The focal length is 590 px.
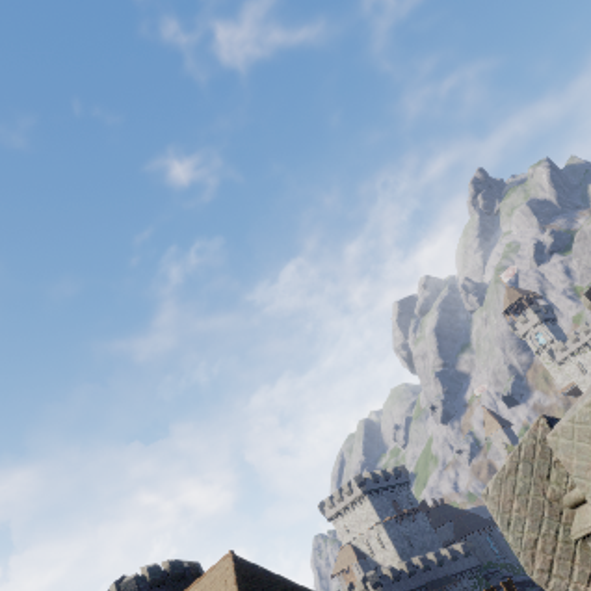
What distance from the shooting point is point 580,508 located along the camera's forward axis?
7321 millimetres

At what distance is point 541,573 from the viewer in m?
7.41

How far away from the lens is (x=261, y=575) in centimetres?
3888

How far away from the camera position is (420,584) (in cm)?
7577

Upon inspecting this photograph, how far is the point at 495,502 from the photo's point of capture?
7943mm

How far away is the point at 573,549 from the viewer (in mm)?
7307

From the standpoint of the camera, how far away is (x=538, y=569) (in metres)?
7.45

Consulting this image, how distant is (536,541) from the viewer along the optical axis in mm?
7547
